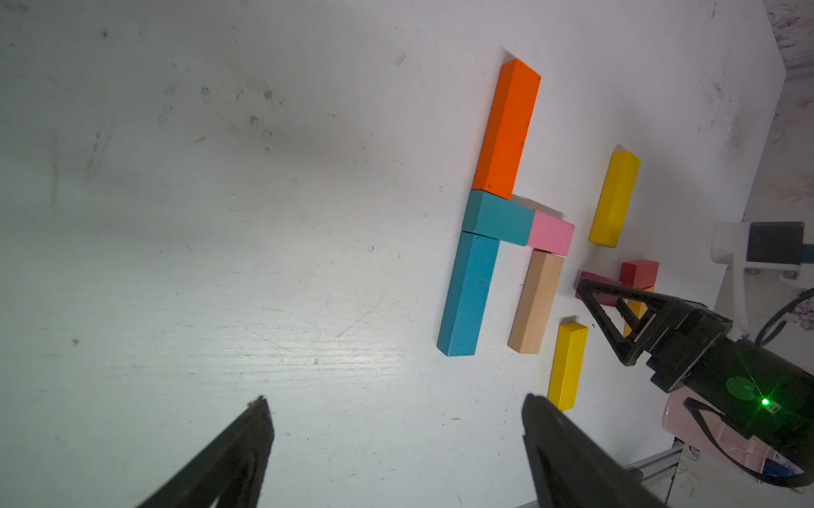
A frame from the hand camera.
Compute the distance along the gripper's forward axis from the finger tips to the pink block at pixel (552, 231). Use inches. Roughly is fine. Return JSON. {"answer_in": 7}
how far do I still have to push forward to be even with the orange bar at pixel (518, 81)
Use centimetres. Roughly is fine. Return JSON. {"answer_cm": 17}
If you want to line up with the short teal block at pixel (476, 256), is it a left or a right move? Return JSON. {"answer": "right"}
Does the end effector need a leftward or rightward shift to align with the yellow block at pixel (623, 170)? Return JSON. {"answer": "right"}
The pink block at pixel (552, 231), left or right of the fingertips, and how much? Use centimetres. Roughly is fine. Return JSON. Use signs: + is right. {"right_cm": 13}
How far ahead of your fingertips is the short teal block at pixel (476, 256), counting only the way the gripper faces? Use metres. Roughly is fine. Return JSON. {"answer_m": 0.13}
